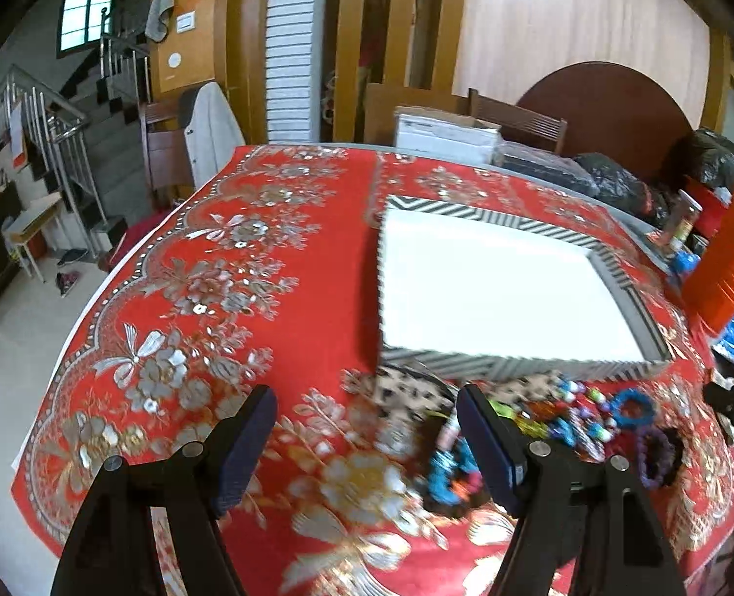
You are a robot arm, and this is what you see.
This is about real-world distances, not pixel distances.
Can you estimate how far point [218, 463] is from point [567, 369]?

About 0.238m

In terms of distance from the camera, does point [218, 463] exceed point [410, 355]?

No

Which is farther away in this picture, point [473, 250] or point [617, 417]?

Point [473, 250]

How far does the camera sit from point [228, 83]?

About 0.824m

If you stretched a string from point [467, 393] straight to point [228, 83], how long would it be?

About 1.236m

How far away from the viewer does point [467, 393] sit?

About 0.093m

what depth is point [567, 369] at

About 0.196m

